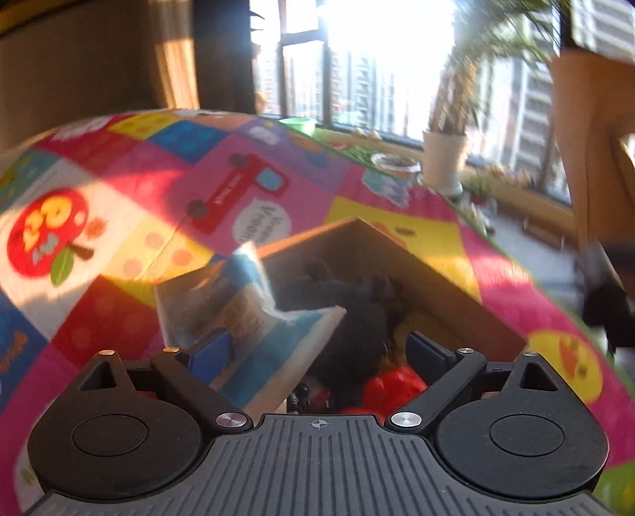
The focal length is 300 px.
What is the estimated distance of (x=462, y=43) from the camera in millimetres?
1210

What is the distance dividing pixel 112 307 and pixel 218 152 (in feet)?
0.873

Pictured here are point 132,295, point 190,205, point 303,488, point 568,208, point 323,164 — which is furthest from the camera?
point 568,208

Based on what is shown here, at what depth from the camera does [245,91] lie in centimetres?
95.5

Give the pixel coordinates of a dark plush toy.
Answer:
(349, 317)

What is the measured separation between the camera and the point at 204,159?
0.384 metres

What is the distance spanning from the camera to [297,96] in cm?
285.5

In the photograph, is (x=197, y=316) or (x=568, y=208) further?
(x=568, y=208)

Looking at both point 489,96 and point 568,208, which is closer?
point 568,208

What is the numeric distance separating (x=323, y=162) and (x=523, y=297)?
0.374 metres

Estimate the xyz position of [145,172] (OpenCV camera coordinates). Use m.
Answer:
(-0.230, -0.120, 0.336)

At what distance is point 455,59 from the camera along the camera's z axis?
51.47 inches

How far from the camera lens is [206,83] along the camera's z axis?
825 mm

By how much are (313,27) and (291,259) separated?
2938 millimetres

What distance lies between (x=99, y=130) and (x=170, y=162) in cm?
17.6

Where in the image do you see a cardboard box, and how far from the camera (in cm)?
(428, 274), 22.1 cm

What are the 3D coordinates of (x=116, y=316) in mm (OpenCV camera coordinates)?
(-200, 54, 241)

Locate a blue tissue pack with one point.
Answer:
[258, 332]

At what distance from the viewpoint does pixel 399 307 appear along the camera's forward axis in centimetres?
22.5

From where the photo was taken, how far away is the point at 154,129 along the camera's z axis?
0.385 meters
